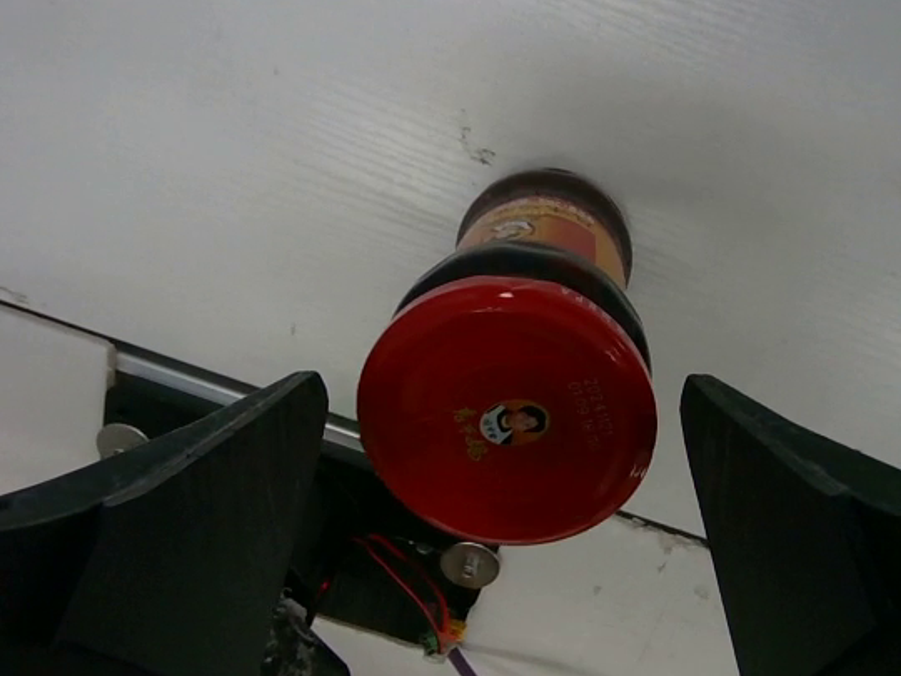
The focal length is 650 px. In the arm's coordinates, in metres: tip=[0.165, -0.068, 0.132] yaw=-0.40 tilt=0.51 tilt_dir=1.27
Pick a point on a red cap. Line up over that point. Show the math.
Red cap: at (506, 406)
Spot straight below the gripper: (502, 386)
Offset right in the picture ≈ 0.002 m
Offset up in the picture ≈ 0.002 m
Picture right, in the arm's axes = (cos(yaw), sin(yaw)) = (cos(-0.40), sin(-0.40)) = (0.921, -0.389)
Picture up, in the arm's axes = (-sin(yaw), cos(yaw)) = (0.389, 0.921)
Move = offset right · picture right + offset up · picture up = 0.002 · (0.921, -0.389) + 0.002 · (0.389, 0.921) = (0.003, 0.001) m
New position = tip + move = (0.165, -0.068) + (0.003, 0.001) = (0.168, -0.067) m
Distance to move = √(0.003² + 0.001²) = 0.003 m
Already lined up (within 0.02 m)? 0.003 < 0.02, so yes
